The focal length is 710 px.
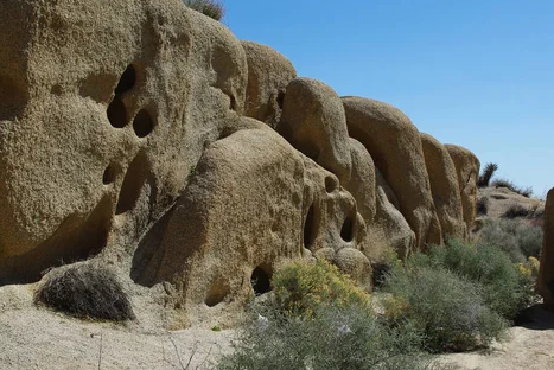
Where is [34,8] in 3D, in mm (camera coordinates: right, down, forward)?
(-2011, -1465, 5973)

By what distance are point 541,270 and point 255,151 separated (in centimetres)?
663

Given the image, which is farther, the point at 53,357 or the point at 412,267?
the point at 412,267

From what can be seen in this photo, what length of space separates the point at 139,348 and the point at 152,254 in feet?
5.35

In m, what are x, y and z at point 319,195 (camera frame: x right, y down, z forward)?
(0.62, 0.15, 10.31)

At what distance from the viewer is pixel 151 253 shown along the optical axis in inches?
296

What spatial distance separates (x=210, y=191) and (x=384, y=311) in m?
3.53

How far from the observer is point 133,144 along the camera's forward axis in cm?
741

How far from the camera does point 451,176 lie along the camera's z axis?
1558cm

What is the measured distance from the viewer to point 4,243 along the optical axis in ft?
19.9

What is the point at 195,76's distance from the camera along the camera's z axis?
8.83 metres

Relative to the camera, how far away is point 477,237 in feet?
61.0

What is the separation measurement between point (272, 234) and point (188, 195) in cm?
161

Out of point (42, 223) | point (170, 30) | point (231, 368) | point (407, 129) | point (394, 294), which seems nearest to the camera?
point (231, 368)

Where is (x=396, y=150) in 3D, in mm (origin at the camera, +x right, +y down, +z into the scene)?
(2290, -669, 13575)

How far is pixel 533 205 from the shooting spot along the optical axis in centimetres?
2705

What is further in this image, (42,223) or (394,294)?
(394,294)

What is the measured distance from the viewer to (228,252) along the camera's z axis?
782cm

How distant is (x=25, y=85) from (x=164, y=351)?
2511 mm

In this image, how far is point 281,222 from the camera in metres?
9.06

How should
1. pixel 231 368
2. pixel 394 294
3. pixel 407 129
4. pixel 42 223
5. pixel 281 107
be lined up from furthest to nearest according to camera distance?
pixel 407 129 → pixel 281 107 → pixel 394 294 → pixel 42 223 → pixel 231 368

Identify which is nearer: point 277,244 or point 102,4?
point 102,4

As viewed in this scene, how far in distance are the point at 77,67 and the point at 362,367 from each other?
147 inches
